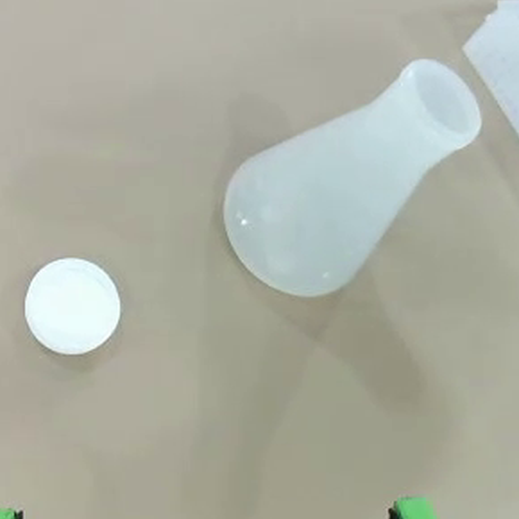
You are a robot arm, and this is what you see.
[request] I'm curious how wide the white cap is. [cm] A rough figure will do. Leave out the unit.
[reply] 5
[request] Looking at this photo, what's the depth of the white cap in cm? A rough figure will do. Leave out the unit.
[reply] 36
